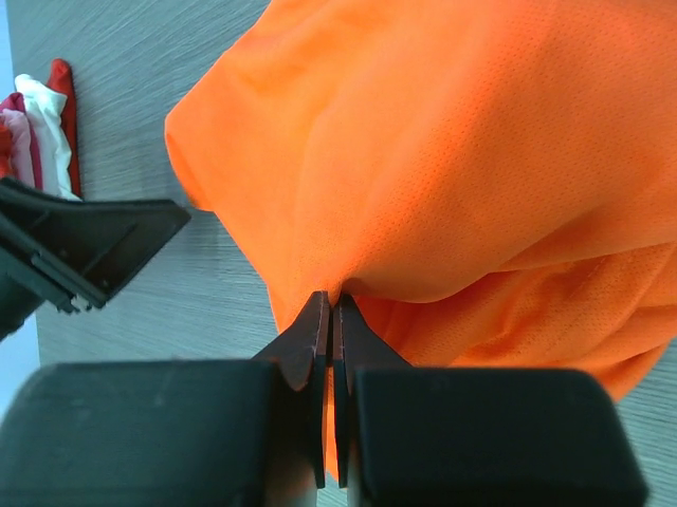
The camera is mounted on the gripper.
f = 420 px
### How far ahead of the fingertips, along the approach axis, is the fabric at (445,158) (millimeters)? Digits only.
17

### Does the direction the gripper faces take it within 30 millimeters of the fabric at (445,158)? (Y/N)
N

